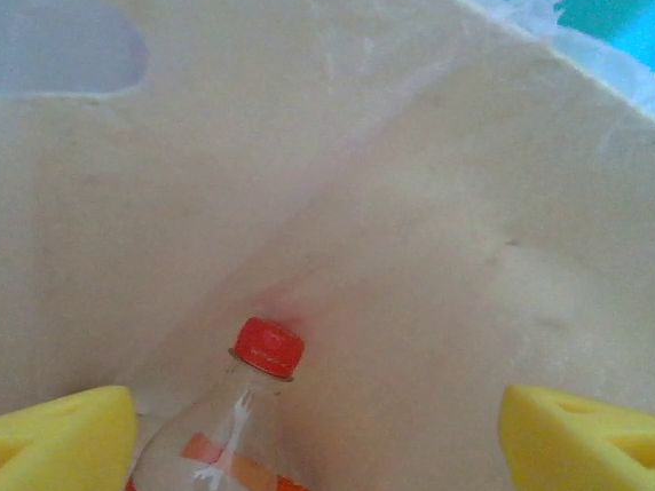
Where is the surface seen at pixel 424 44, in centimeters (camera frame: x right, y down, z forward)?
(2.1, -4.3, 9.6)

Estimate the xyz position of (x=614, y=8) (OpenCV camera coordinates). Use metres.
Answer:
(0.122, -0.101, 0.192)

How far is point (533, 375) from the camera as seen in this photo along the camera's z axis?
129mm

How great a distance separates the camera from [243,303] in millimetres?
166

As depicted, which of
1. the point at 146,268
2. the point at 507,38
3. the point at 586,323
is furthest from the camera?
the point at 146,268

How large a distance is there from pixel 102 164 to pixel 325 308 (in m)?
0.086

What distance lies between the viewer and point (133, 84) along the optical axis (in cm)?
11.3

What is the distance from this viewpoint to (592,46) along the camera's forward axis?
0.207m

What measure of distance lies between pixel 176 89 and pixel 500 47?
77 millimetres

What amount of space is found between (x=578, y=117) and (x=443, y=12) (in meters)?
0.035

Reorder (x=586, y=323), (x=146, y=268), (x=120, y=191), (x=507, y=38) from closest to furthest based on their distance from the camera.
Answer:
(x=507, y=38) → (x=586, y=323) → (x=120, y=191) → (x=146, y=268)

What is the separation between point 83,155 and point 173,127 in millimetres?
29

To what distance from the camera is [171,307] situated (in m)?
0.168

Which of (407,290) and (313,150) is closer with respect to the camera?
(313,150)

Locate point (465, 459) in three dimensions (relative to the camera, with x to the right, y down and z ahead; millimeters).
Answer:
(46, 72, 152)

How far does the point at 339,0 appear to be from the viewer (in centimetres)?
9.5

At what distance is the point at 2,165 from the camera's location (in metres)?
0.120

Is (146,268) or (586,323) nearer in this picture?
(586,323)

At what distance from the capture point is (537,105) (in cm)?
9.6

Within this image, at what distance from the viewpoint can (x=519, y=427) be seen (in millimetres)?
82

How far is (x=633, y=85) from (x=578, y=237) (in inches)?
7.07

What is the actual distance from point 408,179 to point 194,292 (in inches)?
3.61

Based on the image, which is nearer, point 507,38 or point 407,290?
point 507,38
